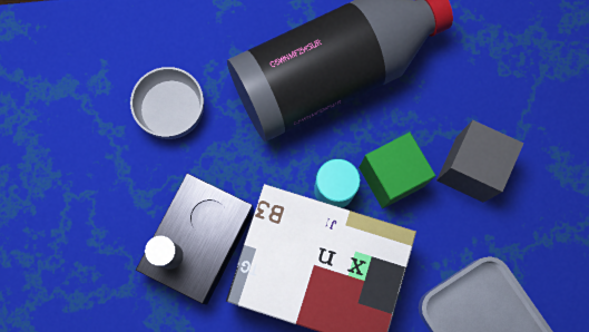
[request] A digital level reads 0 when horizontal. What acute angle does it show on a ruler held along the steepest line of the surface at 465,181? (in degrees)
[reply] 89
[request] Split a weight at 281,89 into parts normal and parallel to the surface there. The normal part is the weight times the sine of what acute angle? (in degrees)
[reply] 64
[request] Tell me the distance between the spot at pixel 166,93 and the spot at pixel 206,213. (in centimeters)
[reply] 10.3
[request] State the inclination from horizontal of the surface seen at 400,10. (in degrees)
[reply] 31
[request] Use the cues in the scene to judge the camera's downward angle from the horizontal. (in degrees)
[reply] 75
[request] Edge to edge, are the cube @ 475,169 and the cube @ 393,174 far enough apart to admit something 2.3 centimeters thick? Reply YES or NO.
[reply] NO
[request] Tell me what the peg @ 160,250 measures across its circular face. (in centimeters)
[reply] 1.8
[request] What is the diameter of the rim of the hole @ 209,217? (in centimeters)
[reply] 2.6
